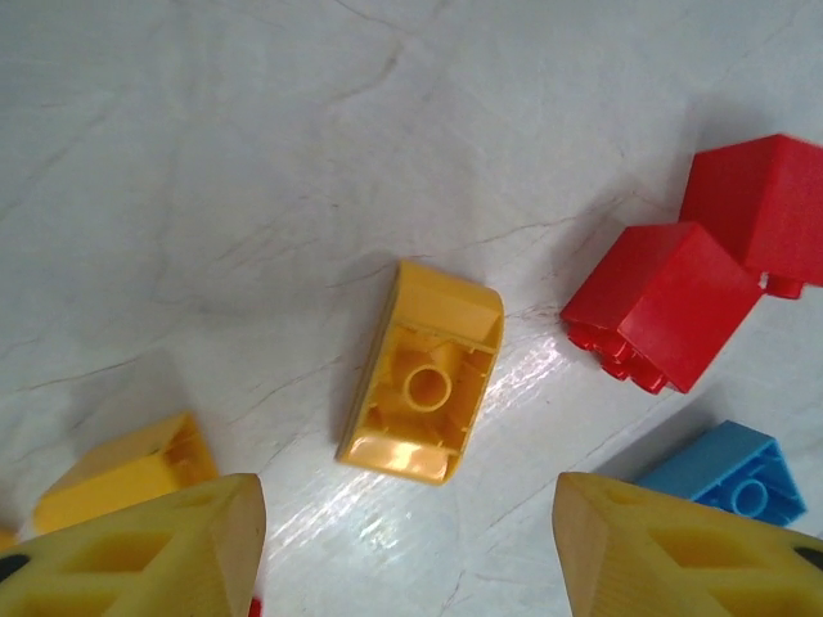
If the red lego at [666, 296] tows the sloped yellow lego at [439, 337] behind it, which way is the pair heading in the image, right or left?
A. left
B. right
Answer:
B.
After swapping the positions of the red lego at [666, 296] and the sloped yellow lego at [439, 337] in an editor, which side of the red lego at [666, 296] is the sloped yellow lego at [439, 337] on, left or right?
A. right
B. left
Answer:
A.
